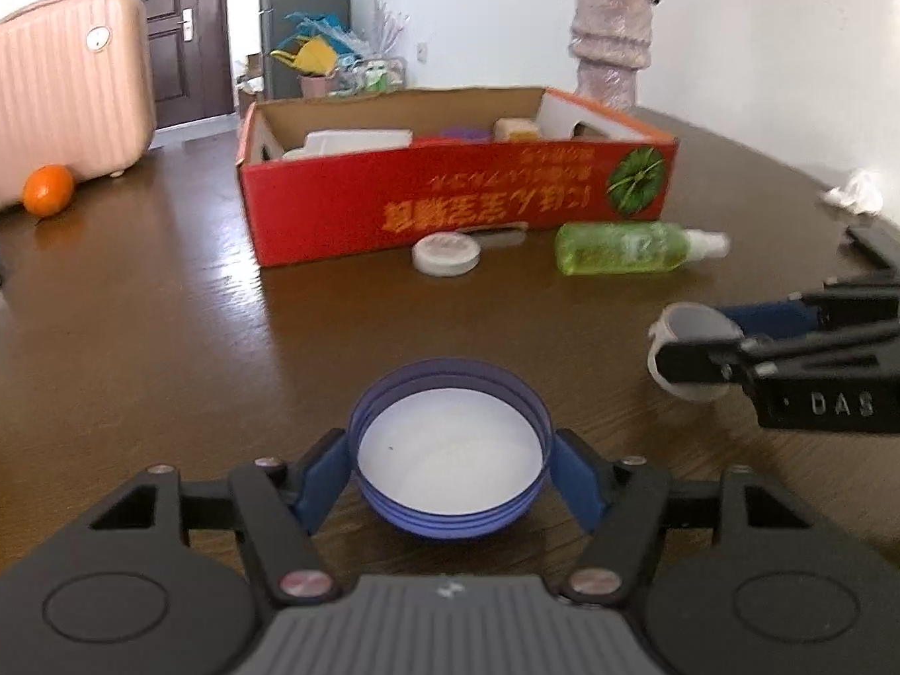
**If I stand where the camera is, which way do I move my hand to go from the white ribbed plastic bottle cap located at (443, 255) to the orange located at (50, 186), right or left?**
left

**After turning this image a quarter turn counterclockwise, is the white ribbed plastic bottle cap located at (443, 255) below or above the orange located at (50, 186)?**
above

